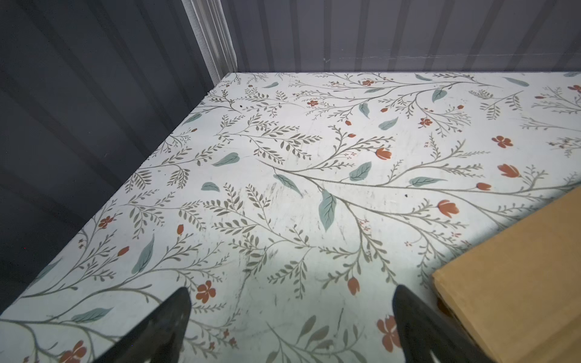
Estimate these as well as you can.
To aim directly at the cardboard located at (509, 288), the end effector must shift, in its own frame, down.
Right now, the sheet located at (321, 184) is 12.1 centimetres from the gripper tips.
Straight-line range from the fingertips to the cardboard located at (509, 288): 14.3 centimetres.
